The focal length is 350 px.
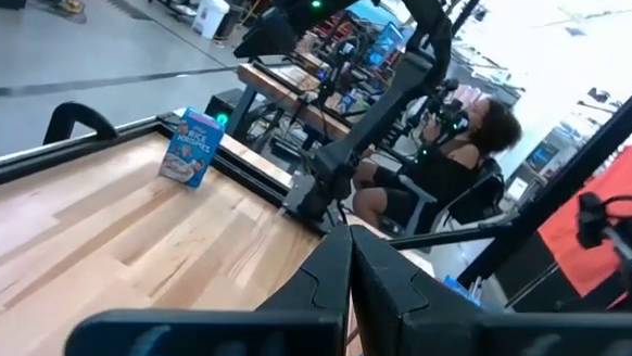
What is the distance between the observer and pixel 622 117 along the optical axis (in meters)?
0.59

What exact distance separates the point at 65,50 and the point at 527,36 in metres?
5.08

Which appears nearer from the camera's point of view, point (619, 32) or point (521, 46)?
point (619, 32)

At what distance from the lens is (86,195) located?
1.613 ft

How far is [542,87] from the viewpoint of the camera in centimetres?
460.5

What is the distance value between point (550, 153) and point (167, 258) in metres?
5.45

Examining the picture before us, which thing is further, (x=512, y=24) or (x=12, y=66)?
(x=512, y=24)

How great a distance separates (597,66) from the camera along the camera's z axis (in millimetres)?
4335

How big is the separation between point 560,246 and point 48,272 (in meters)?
3.65

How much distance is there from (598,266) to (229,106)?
2.93 m

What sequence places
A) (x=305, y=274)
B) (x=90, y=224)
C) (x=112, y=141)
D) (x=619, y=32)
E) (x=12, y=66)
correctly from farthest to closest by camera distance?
(x=619, y=32) > (x=12, y=66) > (x=112, y=141) > (x=90, y=224) > (x=305, y=274)

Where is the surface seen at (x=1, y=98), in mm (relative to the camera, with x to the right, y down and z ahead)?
(-1753, -445, 1969)

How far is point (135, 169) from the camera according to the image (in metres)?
0.59

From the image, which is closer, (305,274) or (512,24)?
(305,274)

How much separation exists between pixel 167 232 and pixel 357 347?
0.33m

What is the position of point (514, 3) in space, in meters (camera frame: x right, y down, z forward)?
(2.507, -2.204, 4.397)

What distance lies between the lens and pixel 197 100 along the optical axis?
345.6cm

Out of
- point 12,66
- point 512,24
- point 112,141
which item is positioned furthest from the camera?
point 512,24

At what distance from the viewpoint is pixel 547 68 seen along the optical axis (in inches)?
178.21

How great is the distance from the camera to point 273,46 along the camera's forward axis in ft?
1.58

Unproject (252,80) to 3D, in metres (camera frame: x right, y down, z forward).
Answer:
(-0.309, -0.474, 1.724)

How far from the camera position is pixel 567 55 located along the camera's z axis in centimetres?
440.1

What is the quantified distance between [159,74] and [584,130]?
5173mm
